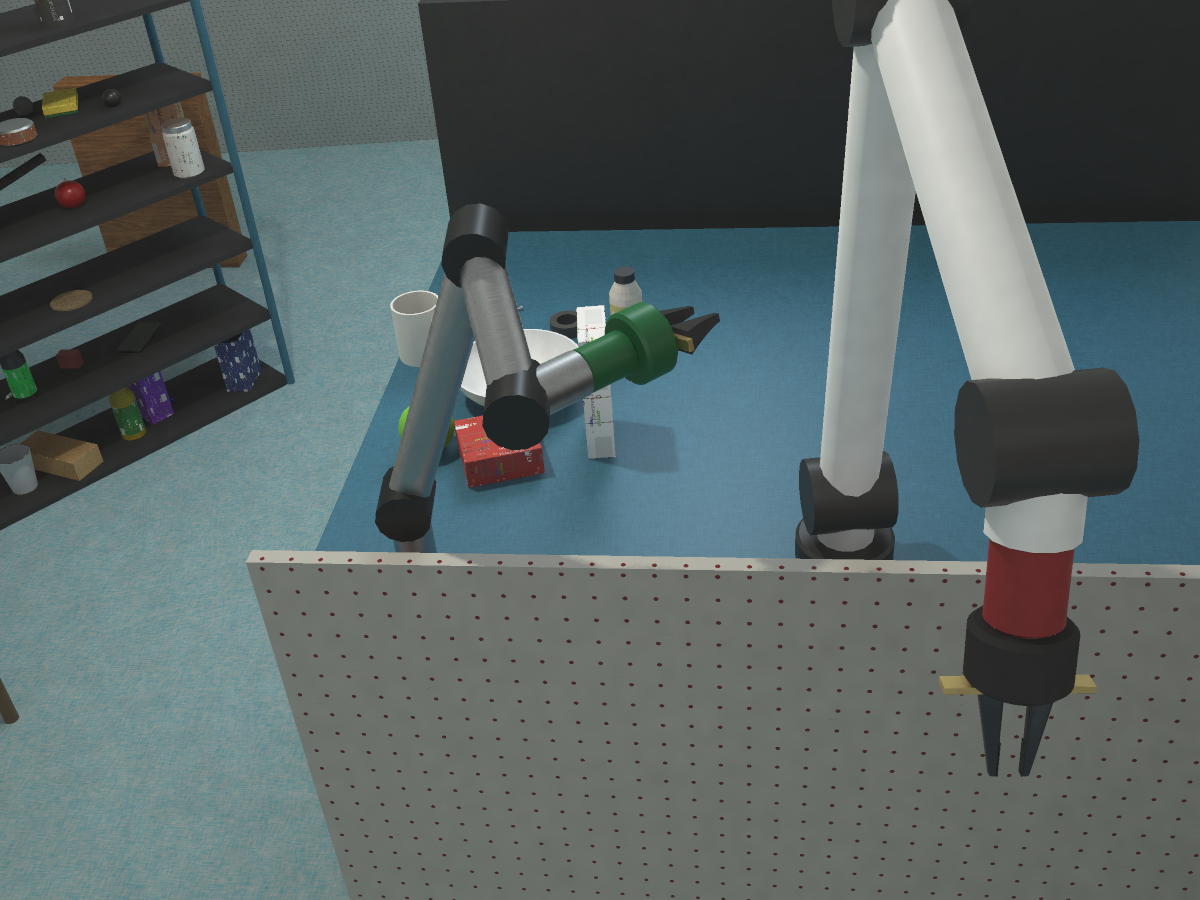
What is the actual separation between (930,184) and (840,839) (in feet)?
2.959

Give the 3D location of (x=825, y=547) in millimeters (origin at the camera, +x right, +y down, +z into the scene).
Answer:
(254, 110, 1417)

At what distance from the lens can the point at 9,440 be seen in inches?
115.89

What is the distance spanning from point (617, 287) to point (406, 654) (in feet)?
2.183

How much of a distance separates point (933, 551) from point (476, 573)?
1.743 ft

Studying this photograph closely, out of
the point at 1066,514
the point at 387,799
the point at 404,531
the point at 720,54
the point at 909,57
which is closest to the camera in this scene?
the point at 1066,514

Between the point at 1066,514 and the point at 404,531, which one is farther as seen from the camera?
the point at 404,531

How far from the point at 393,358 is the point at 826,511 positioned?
2.348m

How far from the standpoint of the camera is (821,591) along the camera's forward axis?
128.8 cm

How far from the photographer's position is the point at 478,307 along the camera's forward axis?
114.9 centimetres

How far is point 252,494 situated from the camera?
120.54 inches

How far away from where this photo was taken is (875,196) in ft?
3.637

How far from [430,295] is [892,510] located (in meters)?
0.808

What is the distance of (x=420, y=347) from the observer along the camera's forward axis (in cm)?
183.9

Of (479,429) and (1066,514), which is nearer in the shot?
(1066,514)

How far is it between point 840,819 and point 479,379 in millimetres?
770

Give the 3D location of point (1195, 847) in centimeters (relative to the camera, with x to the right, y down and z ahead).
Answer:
(69.3, 46.3, 146.3)

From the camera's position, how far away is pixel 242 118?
15.697 ft

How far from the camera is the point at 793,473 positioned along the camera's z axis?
1.589m

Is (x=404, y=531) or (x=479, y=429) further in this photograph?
(x=479, y=429)

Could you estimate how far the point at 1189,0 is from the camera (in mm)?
1896

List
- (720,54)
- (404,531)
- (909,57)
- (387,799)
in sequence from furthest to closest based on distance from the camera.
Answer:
1. (720,54)
2. (387,799)
3. (404,531)
4. (909,57)

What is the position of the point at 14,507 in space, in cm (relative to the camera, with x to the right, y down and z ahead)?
(-142.6, 14.0, 306.0)
